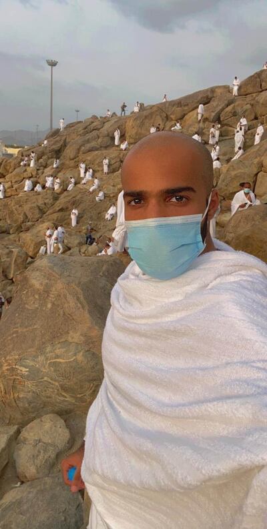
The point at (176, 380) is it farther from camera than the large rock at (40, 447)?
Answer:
no
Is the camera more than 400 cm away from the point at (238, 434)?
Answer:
no
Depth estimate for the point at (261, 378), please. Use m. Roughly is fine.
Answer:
1.68 m
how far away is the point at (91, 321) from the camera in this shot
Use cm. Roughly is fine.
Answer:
302 cm
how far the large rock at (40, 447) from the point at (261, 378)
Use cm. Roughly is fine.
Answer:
156 cm
